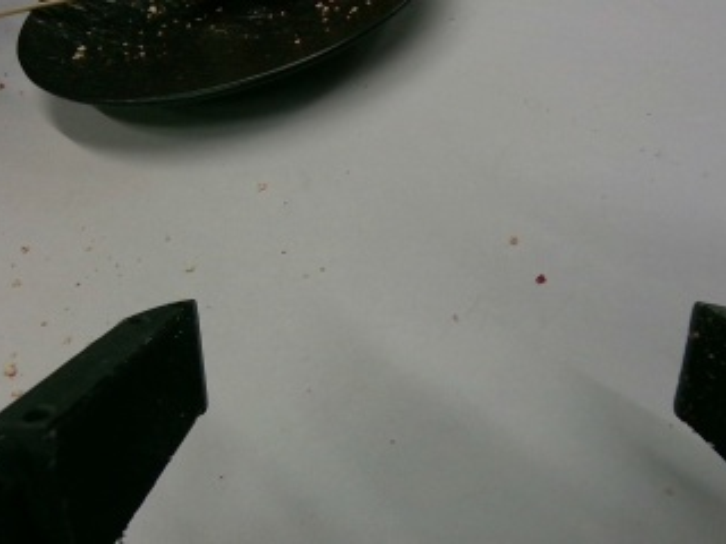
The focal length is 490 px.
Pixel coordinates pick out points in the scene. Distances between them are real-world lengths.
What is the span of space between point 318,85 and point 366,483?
0.167 meters

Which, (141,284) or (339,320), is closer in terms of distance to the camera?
(339,320)

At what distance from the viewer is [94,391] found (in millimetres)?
63

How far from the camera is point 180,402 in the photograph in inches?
3.26

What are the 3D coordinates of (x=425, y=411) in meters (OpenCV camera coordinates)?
(0.015, 0.034, 0.120)

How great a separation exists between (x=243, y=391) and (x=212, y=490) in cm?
2.5

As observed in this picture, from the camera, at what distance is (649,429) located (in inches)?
4.21

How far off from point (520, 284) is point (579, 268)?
0.057 feet

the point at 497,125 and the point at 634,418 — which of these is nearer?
the point at 634,418

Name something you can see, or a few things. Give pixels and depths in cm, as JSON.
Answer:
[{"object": "plate", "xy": [196, 51], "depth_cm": 23.4}]

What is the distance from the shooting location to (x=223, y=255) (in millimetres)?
166

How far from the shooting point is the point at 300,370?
134 millimetres

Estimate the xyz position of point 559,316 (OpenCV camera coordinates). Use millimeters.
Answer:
(52, 12, 128)

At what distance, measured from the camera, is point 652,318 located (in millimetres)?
122

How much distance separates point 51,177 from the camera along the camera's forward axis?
0.211m

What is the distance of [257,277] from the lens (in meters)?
0.157

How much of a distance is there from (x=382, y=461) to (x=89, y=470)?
0.069 metres

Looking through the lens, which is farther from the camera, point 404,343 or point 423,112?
point 423,112
